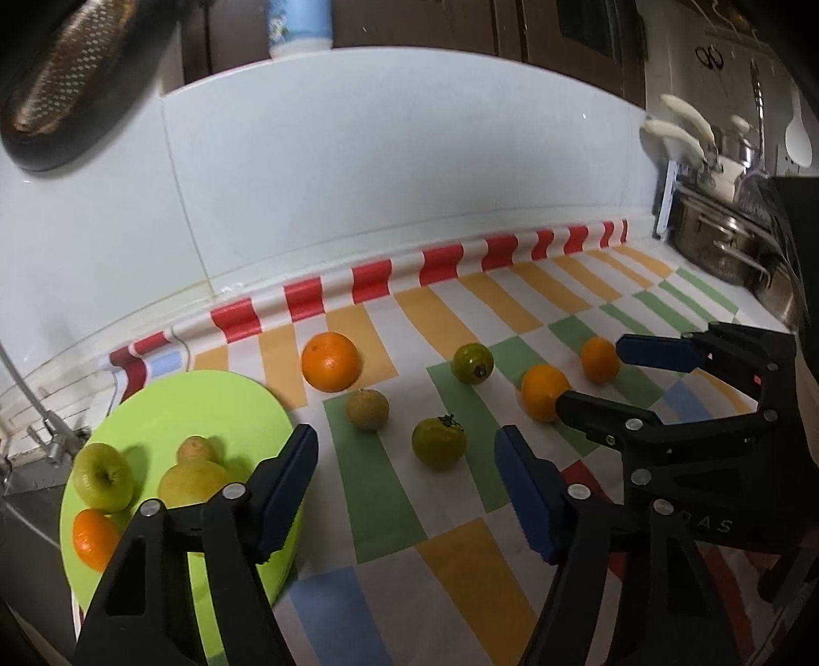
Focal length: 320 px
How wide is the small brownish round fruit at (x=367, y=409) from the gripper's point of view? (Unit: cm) Around 2.7 cm, I'd say.
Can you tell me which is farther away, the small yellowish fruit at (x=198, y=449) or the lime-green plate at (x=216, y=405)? The lime-green plate, it's more distant.
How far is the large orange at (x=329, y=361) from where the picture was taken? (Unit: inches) Close to 8.0 in.
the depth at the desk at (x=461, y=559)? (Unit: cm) About 12.6 cm.
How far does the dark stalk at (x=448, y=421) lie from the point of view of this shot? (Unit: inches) 6.5 in or so.
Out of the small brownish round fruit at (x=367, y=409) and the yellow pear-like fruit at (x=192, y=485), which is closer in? The yellow pear-like fruit is closer.
